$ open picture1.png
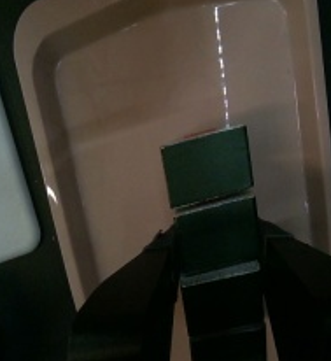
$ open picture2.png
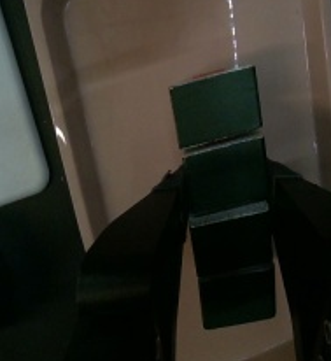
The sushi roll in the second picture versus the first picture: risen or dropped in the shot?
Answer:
risen
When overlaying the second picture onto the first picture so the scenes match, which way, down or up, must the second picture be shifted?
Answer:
down
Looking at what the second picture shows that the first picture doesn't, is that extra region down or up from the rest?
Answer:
down
